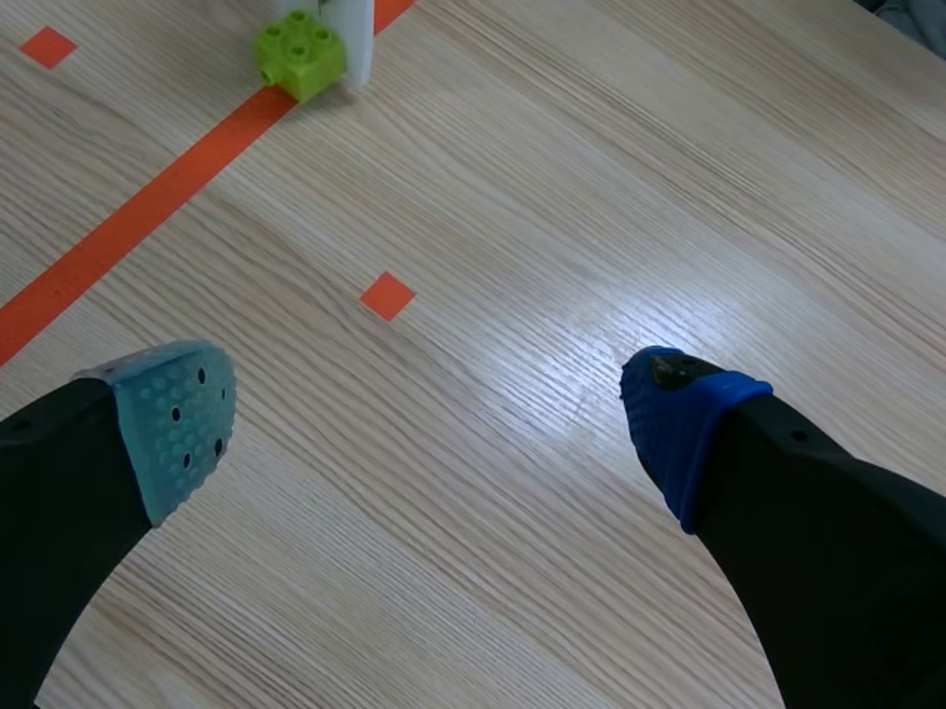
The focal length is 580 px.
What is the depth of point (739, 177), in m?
0.348
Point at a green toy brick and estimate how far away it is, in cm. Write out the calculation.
Pixel: (300, 55)
Edge pixels: (263, 79), (333, 32)
Size in the image = sqrt((333 - 263)**2 + (79 - 32)**2) = 84 px
Real size ~ 4.4 cm
Depth = focal length * real size / size in the image = 580 * 4.4 / 84 = 30.4 cm
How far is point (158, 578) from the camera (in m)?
0.230
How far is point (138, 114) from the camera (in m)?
0.292
